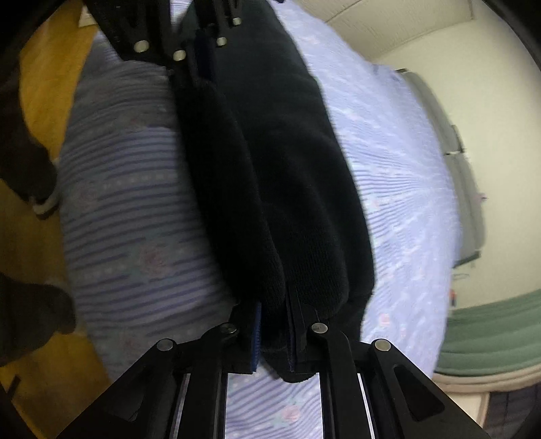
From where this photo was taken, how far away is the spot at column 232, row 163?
113 mm.
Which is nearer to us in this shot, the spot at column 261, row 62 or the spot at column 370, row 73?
The spot at column 261, row 62.
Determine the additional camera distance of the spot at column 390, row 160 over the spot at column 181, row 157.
233 mm.
